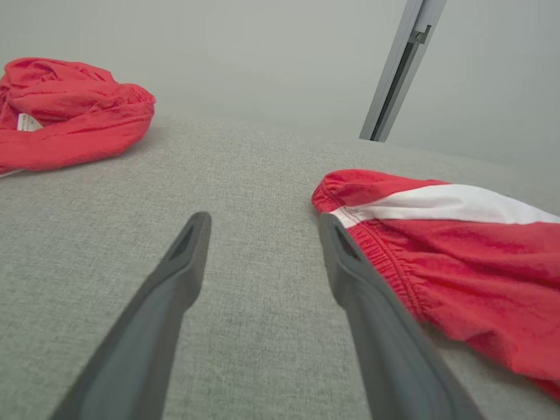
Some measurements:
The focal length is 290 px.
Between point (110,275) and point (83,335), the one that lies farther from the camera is point (110,275).
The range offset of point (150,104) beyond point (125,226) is 3 inches.
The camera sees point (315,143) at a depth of 14 inches.
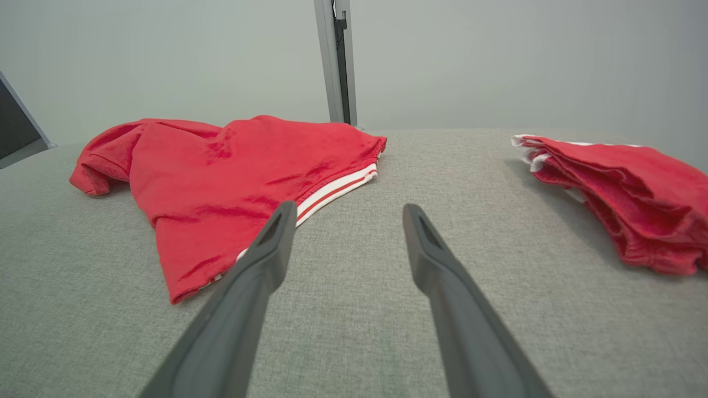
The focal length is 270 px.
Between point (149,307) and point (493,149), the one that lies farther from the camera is point (493,149).
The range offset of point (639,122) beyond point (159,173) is 13 inches.
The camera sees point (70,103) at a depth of 30 inches.
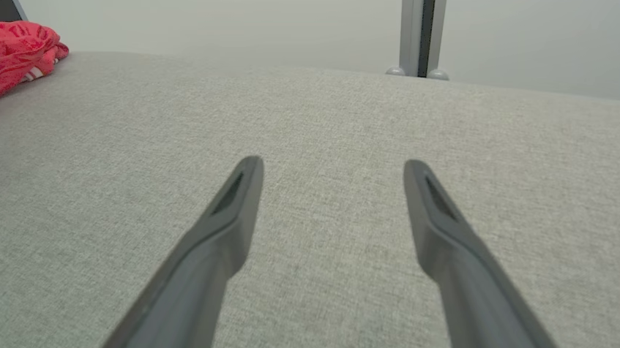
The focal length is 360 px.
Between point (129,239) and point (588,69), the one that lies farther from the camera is point (588,69).
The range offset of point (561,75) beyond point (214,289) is 18 inches.
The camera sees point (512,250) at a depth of 7 inches.
